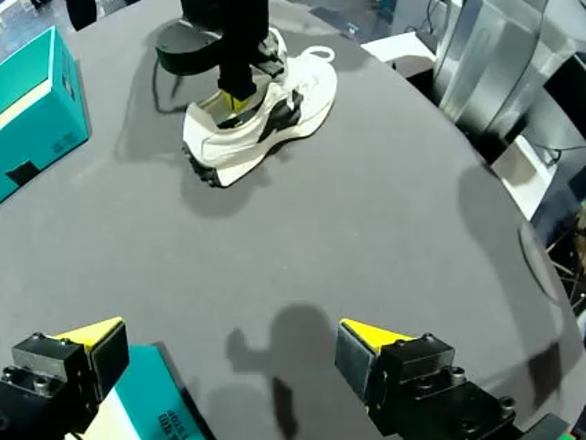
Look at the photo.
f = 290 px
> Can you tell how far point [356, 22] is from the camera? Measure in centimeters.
202.0
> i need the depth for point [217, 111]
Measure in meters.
0.355
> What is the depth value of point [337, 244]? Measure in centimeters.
38.1
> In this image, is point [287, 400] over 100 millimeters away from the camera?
yes
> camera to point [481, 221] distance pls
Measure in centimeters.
40.8
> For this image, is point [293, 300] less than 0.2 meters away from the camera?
no
